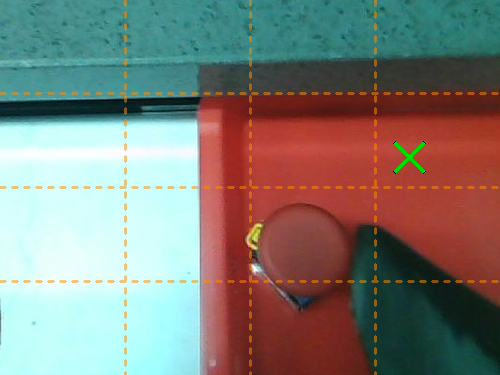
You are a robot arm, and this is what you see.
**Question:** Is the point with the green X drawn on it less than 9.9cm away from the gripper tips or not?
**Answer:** No

